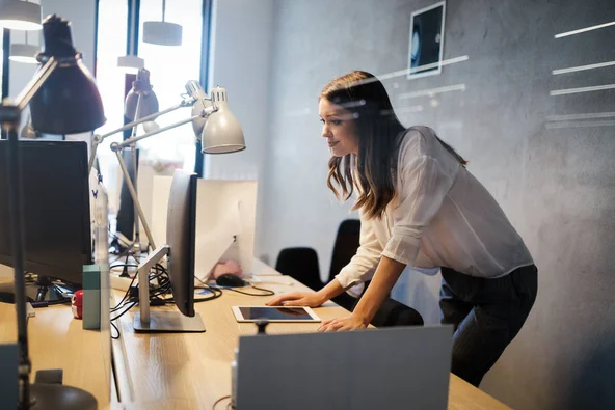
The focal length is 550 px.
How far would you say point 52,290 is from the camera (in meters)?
1.73

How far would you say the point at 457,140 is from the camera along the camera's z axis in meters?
2.55

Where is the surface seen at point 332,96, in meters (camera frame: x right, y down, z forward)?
(0.08, -0.32, 1.63)

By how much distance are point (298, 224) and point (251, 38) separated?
1.81 metres

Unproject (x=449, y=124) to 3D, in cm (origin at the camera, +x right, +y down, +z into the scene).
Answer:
(67, -38, 260)

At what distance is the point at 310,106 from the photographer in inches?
167

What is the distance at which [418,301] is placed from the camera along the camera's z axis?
284 cm

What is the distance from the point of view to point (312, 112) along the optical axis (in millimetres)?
4187

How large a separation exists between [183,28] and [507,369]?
3127mm

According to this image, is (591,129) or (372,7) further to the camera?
(372,7)

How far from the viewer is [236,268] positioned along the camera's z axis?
7.15ft

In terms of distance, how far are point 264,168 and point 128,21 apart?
172 cm

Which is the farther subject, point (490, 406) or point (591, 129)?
point (591, 129)

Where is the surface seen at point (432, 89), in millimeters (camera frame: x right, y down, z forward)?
(623, -574, 2726)

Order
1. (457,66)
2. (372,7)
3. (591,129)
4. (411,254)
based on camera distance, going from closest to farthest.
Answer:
(411,254), (591,129), (457,66), (372,7)

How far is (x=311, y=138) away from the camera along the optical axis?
4.20 m

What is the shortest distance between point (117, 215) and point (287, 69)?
2335 mm

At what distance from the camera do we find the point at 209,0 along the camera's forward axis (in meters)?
4.60

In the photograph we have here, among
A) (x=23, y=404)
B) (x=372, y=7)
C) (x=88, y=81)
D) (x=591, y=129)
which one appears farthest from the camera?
(x=372, y=7)

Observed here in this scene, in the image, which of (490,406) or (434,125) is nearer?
(490,406)

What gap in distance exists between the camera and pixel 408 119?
9.56ft

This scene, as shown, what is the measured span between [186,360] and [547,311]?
1437 millimetres

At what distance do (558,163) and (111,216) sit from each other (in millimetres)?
2295
